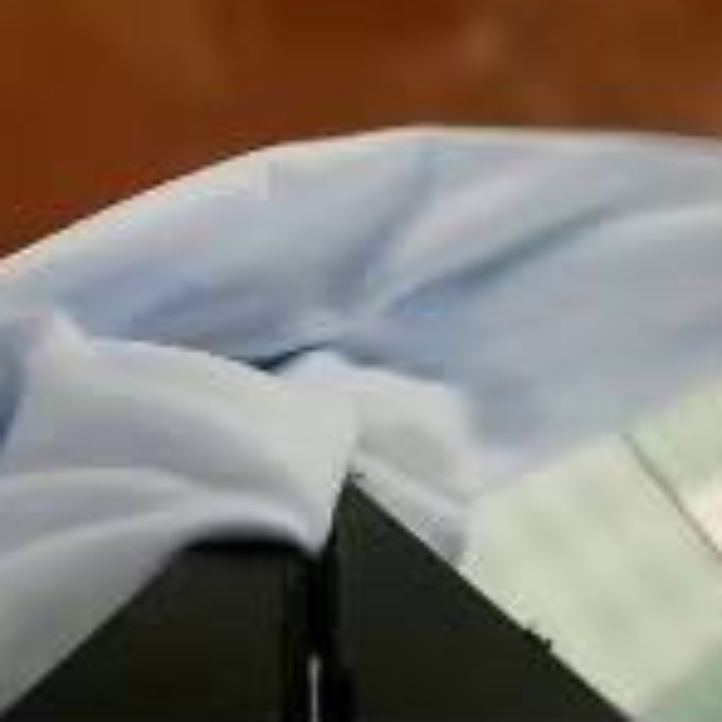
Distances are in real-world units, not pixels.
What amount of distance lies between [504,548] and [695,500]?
234 mm

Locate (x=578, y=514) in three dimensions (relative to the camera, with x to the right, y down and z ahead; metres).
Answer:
(0.172, 0.122, 0.938)

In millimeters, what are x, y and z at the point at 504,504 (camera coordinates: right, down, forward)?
(110, 110, 904)

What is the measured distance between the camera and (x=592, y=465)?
3.224ft

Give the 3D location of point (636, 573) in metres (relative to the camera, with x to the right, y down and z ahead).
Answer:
(0.217, 0.167, 0.932)

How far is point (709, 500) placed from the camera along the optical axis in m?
1.033

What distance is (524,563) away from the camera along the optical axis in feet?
2.882

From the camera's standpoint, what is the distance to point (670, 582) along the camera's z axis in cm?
94.5

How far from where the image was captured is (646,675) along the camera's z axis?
87.3cm

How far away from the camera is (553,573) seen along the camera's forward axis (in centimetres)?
88.7

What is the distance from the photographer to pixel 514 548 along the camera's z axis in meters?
0.882

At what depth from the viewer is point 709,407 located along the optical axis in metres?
1.115

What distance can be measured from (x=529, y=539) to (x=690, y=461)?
0.232m

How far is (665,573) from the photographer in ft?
3.115
